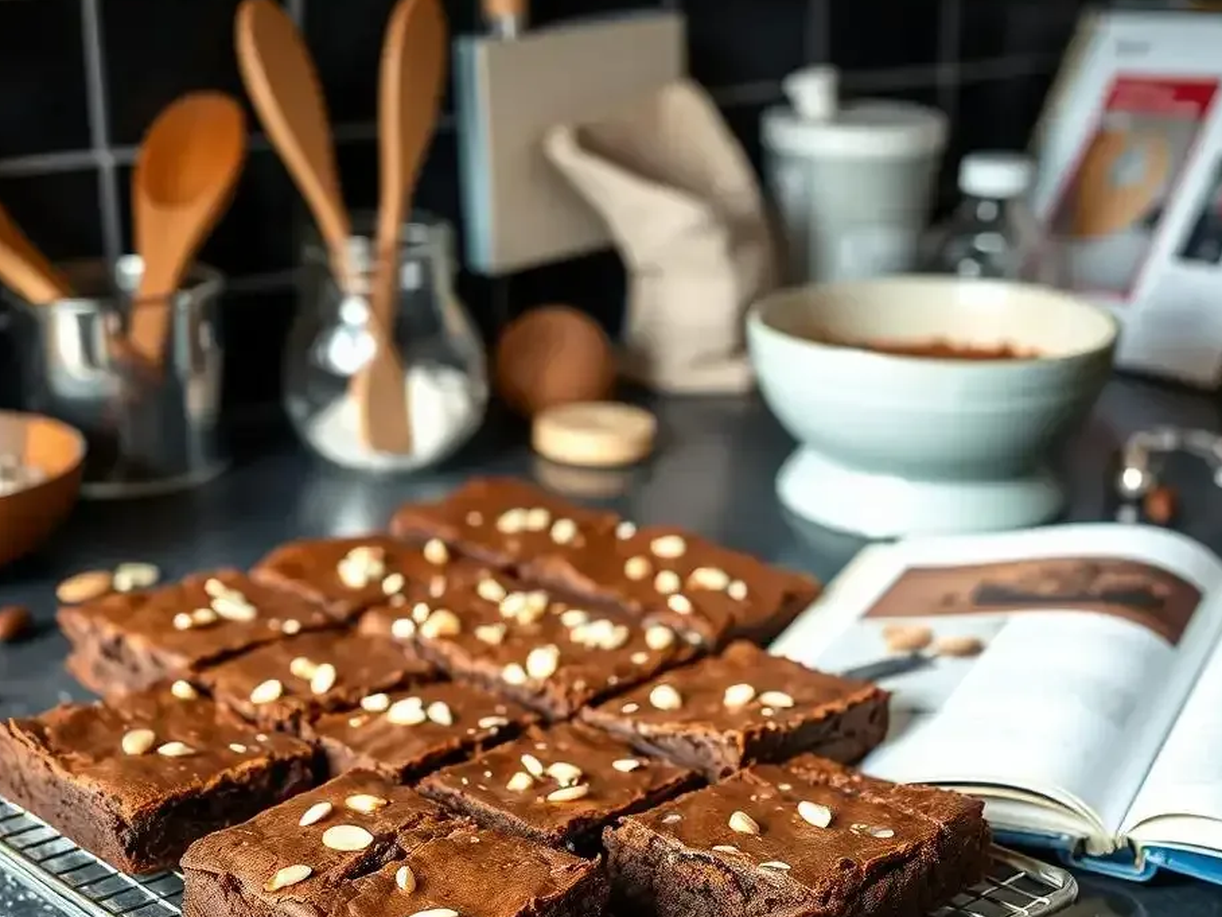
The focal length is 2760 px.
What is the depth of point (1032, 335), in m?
1.508
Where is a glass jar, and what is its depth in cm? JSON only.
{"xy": [355, 342], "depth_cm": 151.1}
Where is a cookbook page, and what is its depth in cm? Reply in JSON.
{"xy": [1024, 657], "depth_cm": 124.5}
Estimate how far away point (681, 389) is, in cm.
170.1
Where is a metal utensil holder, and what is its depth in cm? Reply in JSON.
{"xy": [127, 384], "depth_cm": 146.6}
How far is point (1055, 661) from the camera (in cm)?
123.5
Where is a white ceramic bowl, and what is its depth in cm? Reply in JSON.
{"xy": [927, 404], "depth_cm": 139.9}
